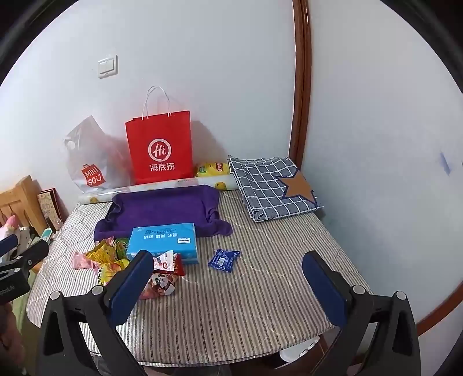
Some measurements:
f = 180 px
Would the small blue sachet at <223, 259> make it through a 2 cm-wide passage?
no

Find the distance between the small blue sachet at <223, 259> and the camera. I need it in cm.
38 cm

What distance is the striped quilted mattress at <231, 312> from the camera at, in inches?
11 in

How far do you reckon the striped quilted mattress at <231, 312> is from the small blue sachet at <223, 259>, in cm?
12 cm

